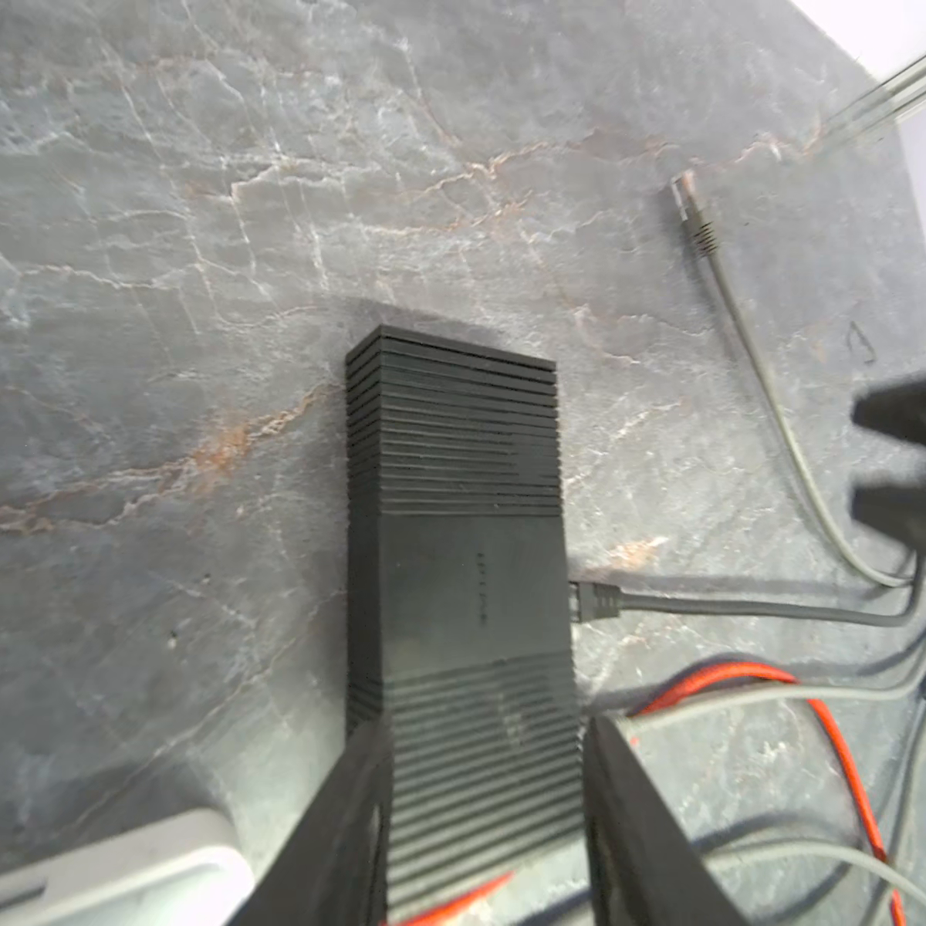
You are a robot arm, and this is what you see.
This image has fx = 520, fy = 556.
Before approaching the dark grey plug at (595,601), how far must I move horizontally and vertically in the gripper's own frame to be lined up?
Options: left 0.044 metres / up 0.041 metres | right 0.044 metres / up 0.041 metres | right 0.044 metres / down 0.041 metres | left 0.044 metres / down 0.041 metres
right 0.044 metres / down 0.041 metres

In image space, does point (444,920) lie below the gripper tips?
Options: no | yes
yes

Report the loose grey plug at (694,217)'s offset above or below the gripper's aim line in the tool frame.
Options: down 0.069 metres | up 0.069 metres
up 0.069 metres

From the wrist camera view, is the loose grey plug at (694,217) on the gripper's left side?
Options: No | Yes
No

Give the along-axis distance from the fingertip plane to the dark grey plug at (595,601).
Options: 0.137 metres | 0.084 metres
0.084 metres

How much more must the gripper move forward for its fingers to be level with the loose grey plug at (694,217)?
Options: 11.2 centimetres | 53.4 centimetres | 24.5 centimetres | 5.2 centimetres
24.5 centimetres

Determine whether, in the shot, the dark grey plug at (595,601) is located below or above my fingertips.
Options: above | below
above

